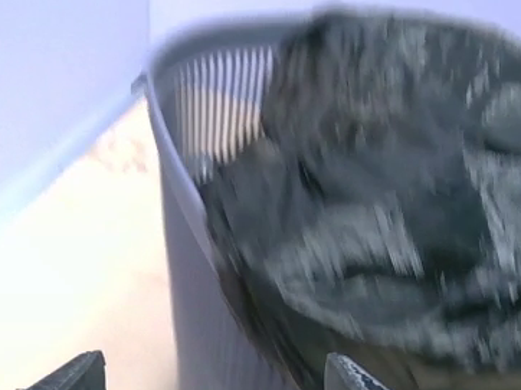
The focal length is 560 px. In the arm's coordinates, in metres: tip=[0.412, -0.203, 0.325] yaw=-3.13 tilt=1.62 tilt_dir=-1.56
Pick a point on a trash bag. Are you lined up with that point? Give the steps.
Trash bag: pixel (454, 212)
Where the gripper would land if lowered straight down: below the picture
Gap right in the picture ≈ 0.092 m
Gap up in the picture ≈ 0.083 m
Picture right, in the arm's axes = (cos(yaw), sin(yaw)) = (cos(-3.13), sin(-3.13)) = (-1.000, -0.012)
Picture up, in the arm's axes = (-sin(yaw), cos(yaw)) = (0.012, -1.000)
Move = gap right × picture right + gap up × picture up = 0.092 × (-1.000, -0.012) + 0.083 × (0.012, -1.000) = (-0.091, -0.084) m
Target = tip + move = (0.412, -0.203) + (-0.091, -0.084) = (0.321, -0.287) m
Distance to move = √((-0.091)² + (-0.084)²) = 0.124 m
Lined up (within 0.02 m)? 0.124 ≥ 0.02, so no
